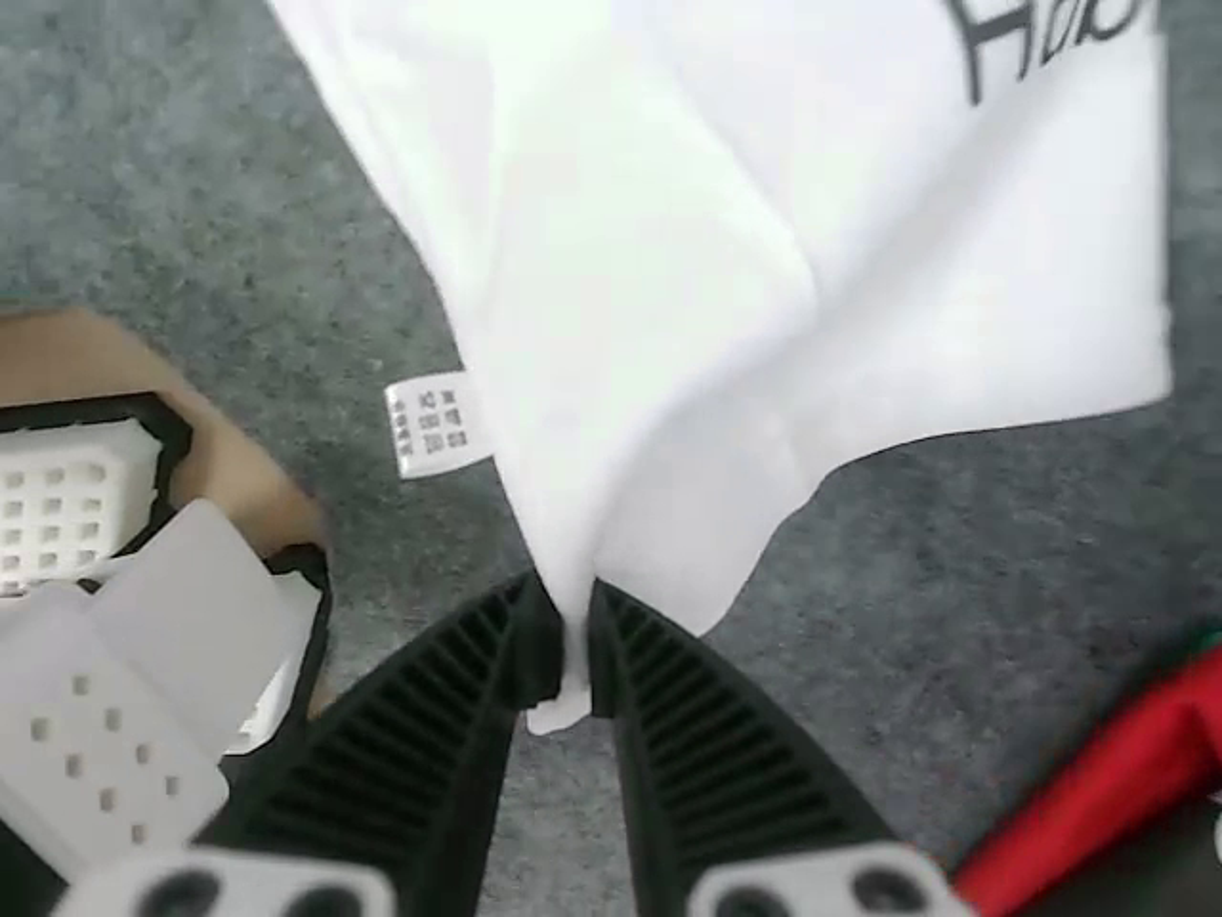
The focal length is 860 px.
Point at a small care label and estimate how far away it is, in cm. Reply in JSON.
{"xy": [430, 425], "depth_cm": 20.5}
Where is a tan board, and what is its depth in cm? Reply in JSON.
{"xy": [115, 383], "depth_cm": 21.3}
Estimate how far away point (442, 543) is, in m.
0.221
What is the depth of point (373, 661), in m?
0.240
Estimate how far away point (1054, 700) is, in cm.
22.3
